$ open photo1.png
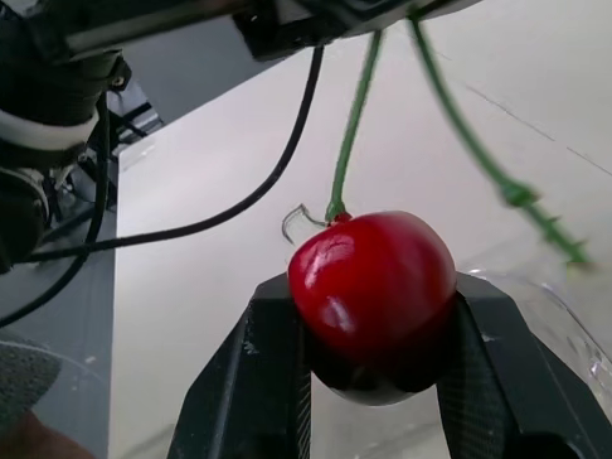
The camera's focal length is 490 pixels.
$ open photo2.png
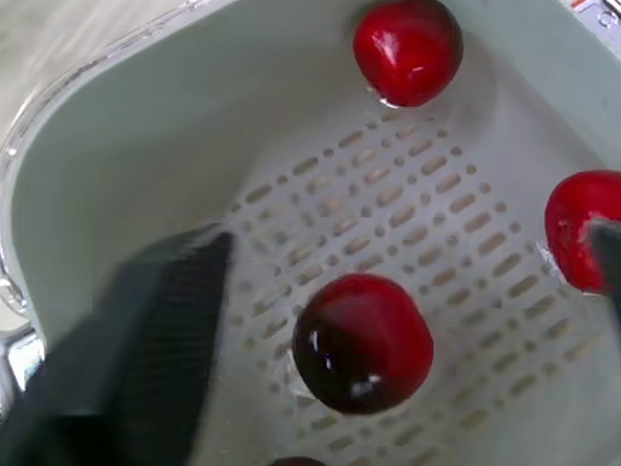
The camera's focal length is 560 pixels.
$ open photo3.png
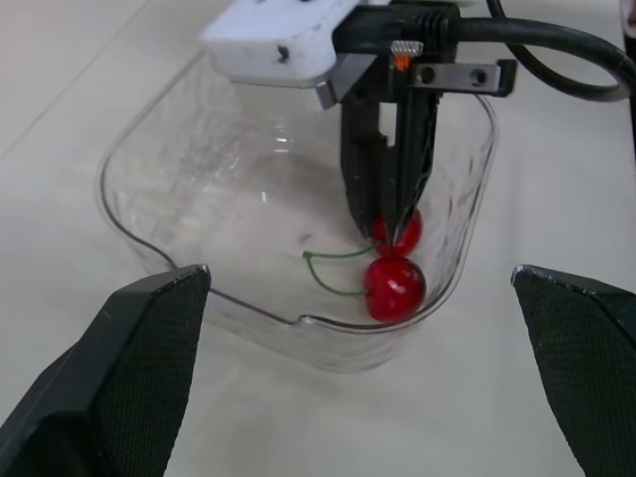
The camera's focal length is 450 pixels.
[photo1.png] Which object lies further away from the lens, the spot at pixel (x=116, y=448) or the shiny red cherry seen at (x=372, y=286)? The spot at pixel (x=116, y=448) is the more distant one.
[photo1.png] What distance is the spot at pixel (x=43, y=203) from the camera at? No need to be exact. It's 23 centimeters away.
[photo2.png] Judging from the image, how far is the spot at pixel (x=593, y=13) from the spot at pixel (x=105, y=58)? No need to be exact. 12 centimeters or so.
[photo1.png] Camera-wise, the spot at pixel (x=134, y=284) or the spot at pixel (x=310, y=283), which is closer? the spot at pixel (x=310, y=283)
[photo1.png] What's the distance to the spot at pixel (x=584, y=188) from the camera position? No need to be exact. Looks like 31 centimeters.
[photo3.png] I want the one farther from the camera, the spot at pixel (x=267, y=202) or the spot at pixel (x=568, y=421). The more distant is the spot at pixel (x=267, y=202).
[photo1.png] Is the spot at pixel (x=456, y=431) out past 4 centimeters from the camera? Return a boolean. True
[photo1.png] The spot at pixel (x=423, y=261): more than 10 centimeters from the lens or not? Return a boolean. False
